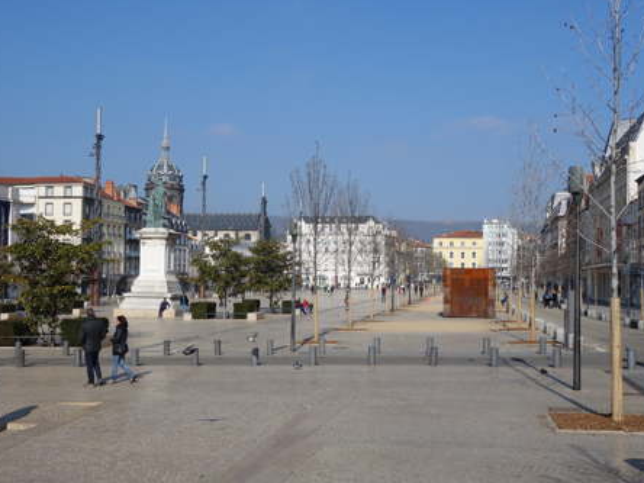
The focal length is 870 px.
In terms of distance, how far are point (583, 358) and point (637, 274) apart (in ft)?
158

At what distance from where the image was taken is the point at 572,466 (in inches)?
427

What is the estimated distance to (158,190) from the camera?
55080mm

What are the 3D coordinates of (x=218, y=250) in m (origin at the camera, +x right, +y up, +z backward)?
(-6.70, -0.57, -56.09)

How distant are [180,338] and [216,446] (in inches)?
870

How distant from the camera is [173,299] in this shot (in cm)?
5369

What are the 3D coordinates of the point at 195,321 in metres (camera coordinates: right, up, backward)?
(-6.90, -4.33, -47.07)

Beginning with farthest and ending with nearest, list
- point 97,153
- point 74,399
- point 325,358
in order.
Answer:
point 97,153 → point 325,358 → point 74,399

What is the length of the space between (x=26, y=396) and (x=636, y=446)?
11302 millimetres

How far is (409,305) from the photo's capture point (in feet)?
256

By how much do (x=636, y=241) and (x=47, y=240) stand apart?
4290 cm

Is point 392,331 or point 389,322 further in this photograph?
point 389,322

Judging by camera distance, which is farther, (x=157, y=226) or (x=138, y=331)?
(x=157, y=226)

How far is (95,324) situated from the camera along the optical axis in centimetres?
1925

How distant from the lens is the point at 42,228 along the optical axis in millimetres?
28742

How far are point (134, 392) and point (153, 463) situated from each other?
7.33 m

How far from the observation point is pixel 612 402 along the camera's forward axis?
13.8 meters

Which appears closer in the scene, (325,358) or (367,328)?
(325,358)

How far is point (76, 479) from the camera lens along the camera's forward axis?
390 inches

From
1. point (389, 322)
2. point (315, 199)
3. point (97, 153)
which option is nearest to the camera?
point (315, 199)

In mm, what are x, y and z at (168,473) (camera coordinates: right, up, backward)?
(-1808, -2743, -10199)

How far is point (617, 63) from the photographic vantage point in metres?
14.6

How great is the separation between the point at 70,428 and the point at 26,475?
323cm
